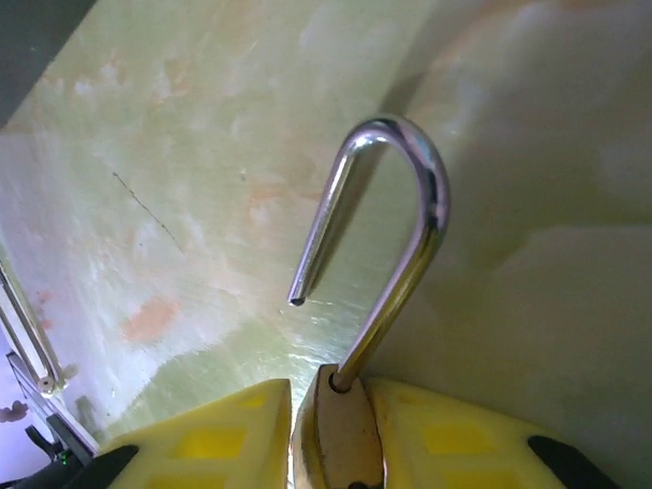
Q: Depth estimate for the padlock located at <339, 446>, please.
A: ~75 millimetres.
